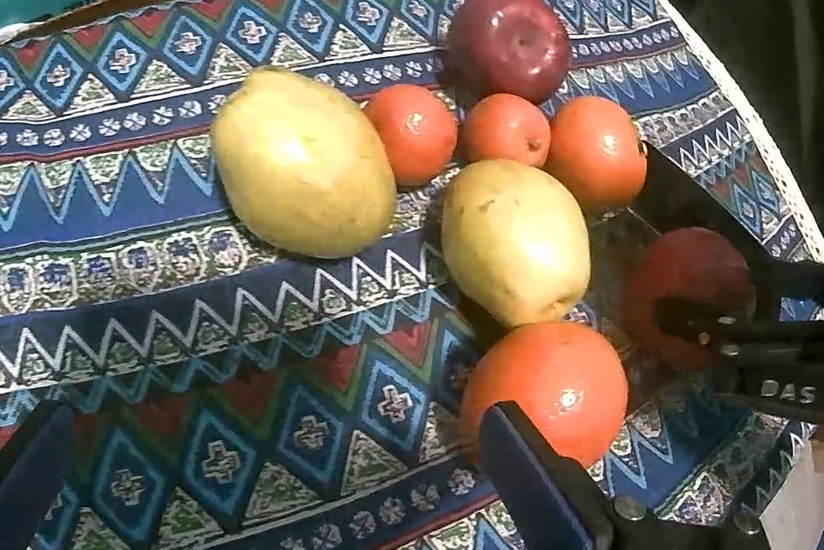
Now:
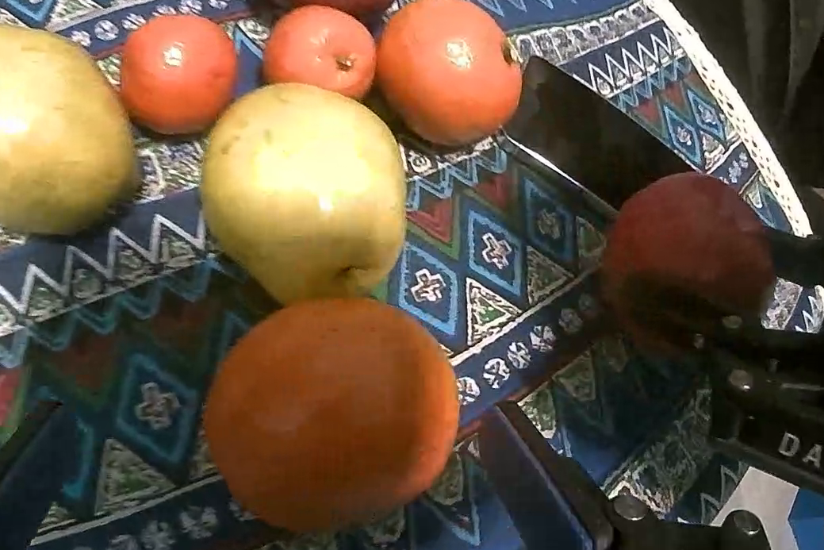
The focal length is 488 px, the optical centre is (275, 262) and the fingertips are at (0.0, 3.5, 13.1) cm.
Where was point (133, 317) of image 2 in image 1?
[374, 332]
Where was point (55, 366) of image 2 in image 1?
[307, 369]
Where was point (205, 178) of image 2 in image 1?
[451, 227]
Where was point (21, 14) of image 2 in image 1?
[241, 52]
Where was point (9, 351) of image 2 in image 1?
[264, 355]
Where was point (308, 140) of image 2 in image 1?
[541, 209]
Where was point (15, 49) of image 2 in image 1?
[322, 97]
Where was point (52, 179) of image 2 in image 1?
[356, 214]
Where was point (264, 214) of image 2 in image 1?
[515, 260]
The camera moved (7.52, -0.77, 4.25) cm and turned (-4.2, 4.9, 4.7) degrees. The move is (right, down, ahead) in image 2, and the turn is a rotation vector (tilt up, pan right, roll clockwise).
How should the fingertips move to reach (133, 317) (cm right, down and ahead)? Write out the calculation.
Match in image 1: (374, 332)
Lens distortion: small
Corrected for the turn = (374, 332) rotated by (4.2, -4.9, -4.7) degrees = (334, 289)
Shift in x = 334 - 133 = 201 px
Pixels from centre = 334 - 275 = 59 px
Depth = (focal length * move right - pixels from centre * move ahead) / shift = (488 * 7.52 - 59 * 4.25) / 201 = (3669.76 - 250.75) / 201 = 3419.01 / 201 = 17.0 cm
Right of the camera ≈ -5.1 cm
Down from the camera ≈ 2.0 cm
Offset = (right, down, depth) - fingertips = (-5.1, 2.0, 17.0) - (0.0, 3.5, 13.1) = (-5.1, -1.5, 3.9) cm
Between the fingers? no
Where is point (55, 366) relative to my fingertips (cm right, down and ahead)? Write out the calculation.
Match in image 1: (307, 369)
Lens distortion: too large to triangulate
Depth by eye ≈ 15.2 cm
Right of the camera ≈ -7.5 cm
Down from the camera ≈ 3.5 cm
Offset = (right, down, depth) - fingertips = (-7.5, 3.5, 15.2) - (0.0, 3.5, 13.1) = (-7.5, 0.0, 2.1) cm
Between the fingers? no
